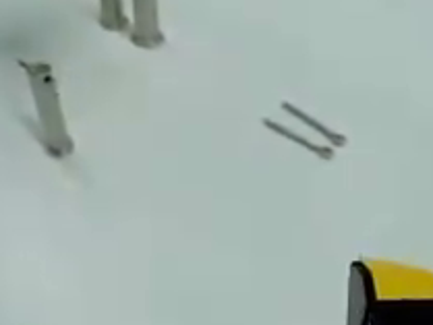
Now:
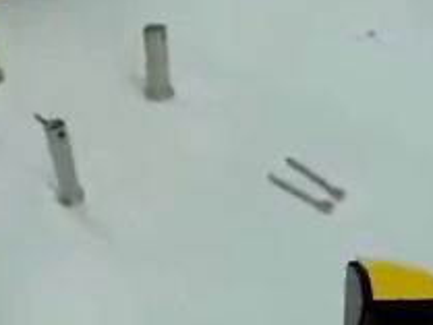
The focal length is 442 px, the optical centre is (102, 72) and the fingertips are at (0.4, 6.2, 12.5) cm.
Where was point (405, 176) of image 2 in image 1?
[403, 125]
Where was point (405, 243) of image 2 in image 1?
[404, 198]
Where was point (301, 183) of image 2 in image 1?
[298, 128]
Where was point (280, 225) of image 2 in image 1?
[275, 174]
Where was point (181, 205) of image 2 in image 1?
[173, 153]
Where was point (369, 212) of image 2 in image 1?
[370, 160]
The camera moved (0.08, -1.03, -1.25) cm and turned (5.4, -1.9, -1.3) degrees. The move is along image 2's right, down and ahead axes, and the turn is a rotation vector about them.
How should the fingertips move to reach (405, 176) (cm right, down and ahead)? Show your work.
Match in image 1: (403, 125)
Lens distortion: too large to triangulate
Depth by eye ~ 25.5 cm
Right of the camera ~ 21.6 cm
Down from the camera ~ 7.5 cm
Offset = (right, down, depth) - fingertips = (21.6, 7.5, 25.5) - (0.4, 6.2, 12.5) = (21.2, 1.3, 13.0) cm
Between the fingers? no
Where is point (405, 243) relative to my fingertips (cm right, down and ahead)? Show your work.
Match in image 1: (404, 198)
Lens distortion: too large to triangulate
Depth by eye ~ 20.9 cm
Right of the camera ~ 18.6 cm
Down from the camera ~ 10.5 cm
Offset = (right, down, depth) - fingertips = (18.6, 10.5, 20.9) - (0.4, 6.2, 12.5) = (18.2, 4.3, 8.4) cm
Between the fingers? no
